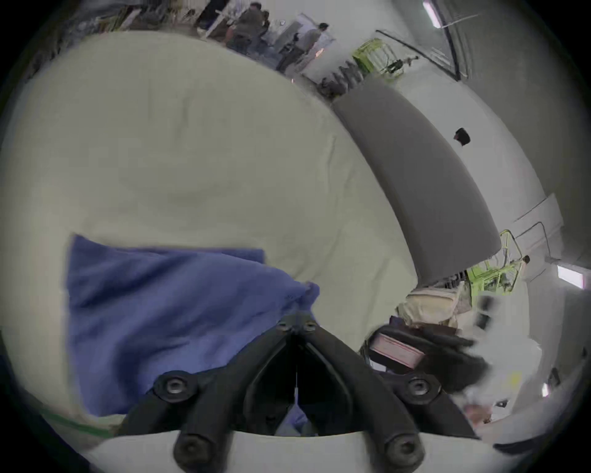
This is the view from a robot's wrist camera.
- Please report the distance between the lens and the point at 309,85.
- 454.2 cm
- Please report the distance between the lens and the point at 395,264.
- 59.6 cm
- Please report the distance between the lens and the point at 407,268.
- 69.4 cm
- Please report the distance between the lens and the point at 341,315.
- 31.0 cm
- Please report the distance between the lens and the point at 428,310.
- 65.3 cm
